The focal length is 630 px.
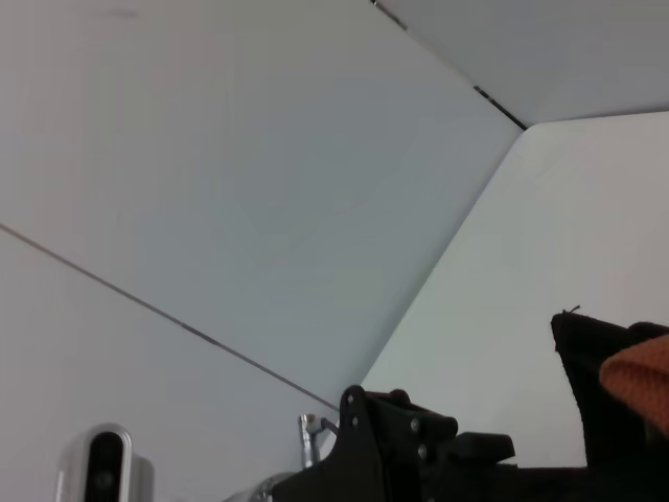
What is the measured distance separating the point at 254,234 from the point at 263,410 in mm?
200

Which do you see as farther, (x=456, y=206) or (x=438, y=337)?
(x=456, y=206)

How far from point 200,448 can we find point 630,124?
1.778 ft

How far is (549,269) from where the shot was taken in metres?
0.558

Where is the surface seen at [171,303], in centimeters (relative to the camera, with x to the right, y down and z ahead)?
(-17.7, 5.4, 66.3)

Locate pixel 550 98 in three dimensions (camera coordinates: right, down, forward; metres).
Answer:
(0.211, -0.155, 0.643)

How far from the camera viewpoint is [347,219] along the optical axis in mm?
709

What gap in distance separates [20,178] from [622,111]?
561 millimetres

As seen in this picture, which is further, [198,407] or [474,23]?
[198,407]

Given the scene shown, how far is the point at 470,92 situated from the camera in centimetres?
72.9

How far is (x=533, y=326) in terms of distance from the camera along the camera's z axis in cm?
53.3

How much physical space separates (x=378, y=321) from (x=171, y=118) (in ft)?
1.053

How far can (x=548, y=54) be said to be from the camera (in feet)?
1.860

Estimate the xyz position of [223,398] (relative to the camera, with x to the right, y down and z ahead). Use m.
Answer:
(-0.130, 0.161, 0.697)

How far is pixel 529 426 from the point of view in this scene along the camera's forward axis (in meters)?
0.479

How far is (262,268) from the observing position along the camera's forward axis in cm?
68.8

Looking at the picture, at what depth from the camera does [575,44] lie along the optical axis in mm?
523

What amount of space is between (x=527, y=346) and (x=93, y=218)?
16.70 inches

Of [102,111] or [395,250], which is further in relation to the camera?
[395,250]

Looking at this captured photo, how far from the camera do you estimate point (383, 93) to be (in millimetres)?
697

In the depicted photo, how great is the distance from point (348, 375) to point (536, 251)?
0.896 feet
